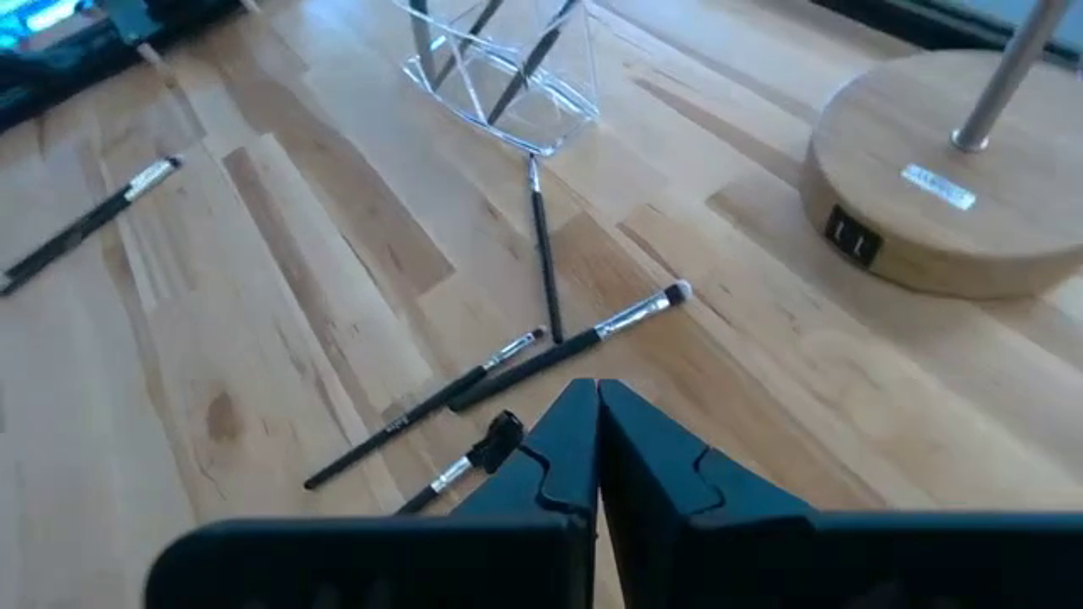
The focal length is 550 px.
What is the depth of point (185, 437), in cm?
29.5
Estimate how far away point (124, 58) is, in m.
0.517
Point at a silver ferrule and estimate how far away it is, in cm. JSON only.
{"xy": [153, 176], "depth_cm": 42.0}
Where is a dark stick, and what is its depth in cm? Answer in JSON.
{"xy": [674, 295], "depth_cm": 27.9}
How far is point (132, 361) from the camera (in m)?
0.330
